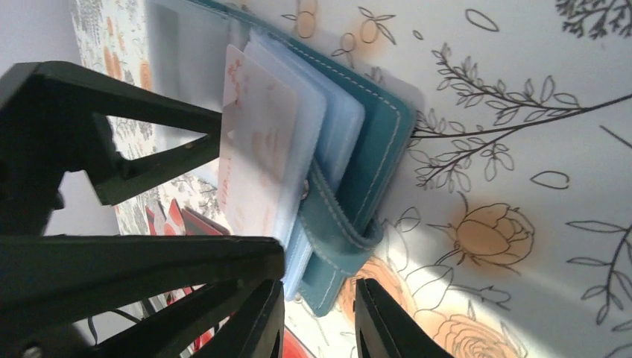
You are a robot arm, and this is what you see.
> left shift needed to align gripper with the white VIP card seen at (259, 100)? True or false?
True
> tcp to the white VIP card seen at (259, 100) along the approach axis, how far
5 centimeters
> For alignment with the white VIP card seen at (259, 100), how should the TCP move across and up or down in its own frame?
2 centimeters to the left, 5 centimeters up
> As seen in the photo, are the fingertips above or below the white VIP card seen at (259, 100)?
Below
